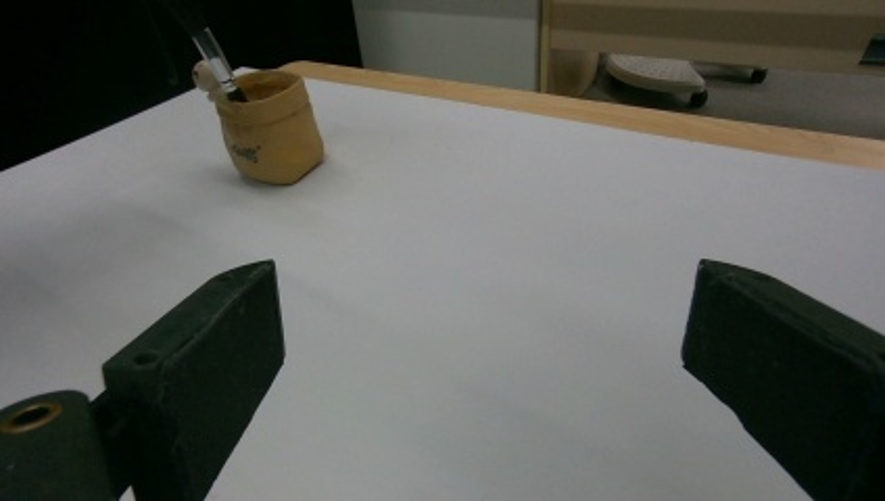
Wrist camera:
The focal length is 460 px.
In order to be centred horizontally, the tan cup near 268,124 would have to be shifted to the right.
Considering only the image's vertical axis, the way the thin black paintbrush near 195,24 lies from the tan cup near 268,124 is up.
